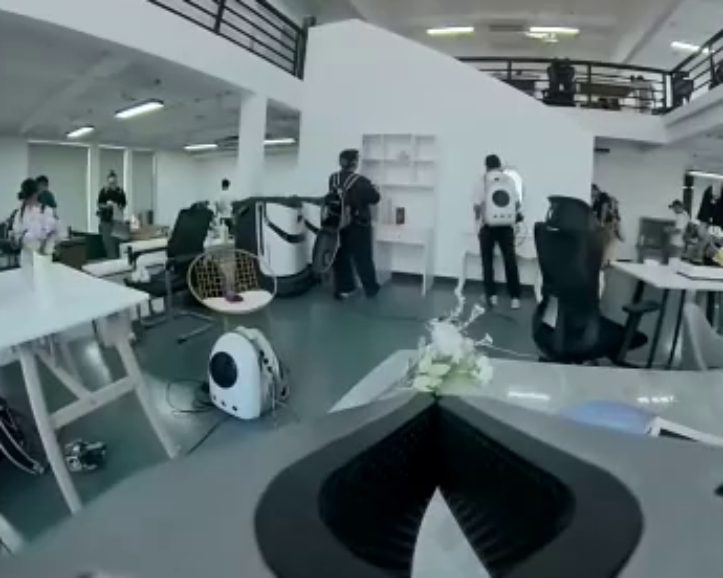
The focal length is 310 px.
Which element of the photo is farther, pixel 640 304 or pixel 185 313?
pixel 185 313

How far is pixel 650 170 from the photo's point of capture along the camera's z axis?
4015mm

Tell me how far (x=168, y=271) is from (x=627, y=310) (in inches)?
112.20

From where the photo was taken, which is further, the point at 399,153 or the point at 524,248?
the point at 399,153

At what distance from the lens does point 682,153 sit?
3.64m

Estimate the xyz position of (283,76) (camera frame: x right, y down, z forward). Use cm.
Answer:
(-112.7, -270.4, 361.9)

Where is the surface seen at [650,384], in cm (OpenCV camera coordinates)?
(60.9, 23.8, 50.9)

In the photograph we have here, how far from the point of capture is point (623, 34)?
396.4 centimetres

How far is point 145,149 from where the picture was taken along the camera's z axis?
6066 millimetres

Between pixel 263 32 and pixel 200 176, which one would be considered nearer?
pixel 263 32

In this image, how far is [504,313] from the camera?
294.8 cm

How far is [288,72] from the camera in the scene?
384.5cm

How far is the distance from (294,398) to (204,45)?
3286 mm

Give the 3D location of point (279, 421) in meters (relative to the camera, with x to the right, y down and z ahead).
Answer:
(-0.426, 0.676, 1.614)

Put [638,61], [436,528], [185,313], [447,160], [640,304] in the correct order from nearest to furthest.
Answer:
[436,528], [640,304], [185,313], [447,160], [638,61]

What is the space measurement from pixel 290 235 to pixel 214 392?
205.8 cm

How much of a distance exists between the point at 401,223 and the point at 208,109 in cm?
353.6

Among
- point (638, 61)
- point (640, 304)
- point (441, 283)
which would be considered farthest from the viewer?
point (638, 61)

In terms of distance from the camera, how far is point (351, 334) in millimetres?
2657

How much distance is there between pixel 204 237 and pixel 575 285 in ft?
8.54

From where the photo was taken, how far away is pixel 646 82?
10.630ft

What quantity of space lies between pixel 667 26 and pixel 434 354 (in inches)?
326.81

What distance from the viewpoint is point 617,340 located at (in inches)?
48.71
